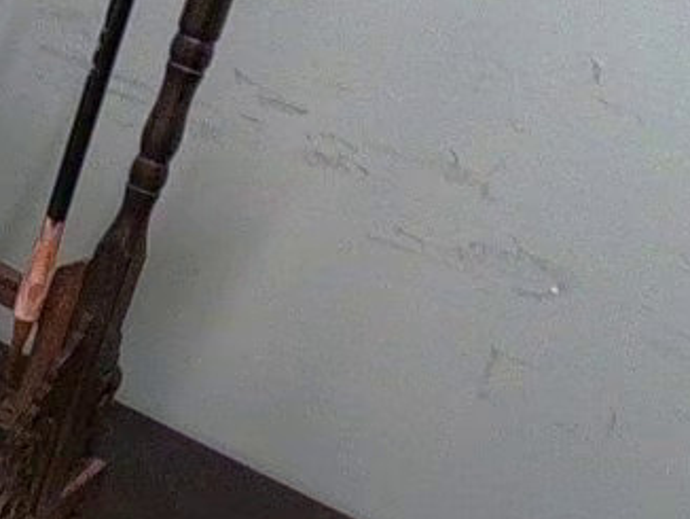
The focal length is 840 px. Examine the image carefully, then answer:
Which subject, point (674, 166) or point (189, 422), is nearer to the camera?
point (674, 166)

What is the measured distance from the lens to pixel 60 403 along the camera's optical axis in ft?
0.924

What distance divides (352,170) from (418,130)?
1.36 inches

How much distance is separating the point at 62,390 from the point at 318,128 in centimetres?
18.3

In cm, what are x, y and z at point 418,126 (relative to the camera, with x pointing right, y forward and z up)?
(3.2, 39.6, 6.0)

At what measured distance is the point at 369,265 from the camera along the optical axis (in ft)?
1.342

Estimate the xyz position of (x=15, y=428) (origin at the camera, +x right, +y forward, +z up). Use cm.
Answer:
(-11.2, 26.8, -5.7)

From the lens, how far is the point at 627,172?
388 mm

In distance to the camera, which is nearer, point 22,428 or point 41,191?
point 22,428

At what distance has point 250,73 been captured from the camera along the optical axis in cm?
40.2

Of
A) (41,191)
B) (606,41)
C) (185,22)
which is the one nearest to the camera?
(185,22)

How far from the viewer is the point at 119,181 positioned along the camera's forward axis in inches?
16.47

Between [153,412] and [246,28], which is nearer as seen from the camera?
[246,28]

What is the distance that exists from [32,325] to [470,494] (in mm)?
243

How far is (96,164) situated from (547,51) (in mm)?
218

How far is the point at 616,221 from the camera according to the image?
0.392 meters

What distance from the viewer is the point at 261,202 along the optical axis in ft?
1.349

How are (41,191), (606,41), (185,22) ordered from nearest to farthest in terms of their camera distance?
(185,22)
(606,41)
(41,191)

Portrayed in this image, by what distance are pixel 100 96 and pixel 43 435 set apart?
0.118 meters

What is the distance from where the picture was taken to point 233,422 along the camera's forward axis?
17.00 inches

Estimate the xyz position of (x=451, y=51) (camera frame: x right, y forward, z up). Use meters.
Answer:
(0.045, 0.389, 0.090)

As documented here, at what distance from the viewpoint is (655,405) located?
1.322 ft

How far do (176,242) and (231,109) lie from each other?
7.1 cm
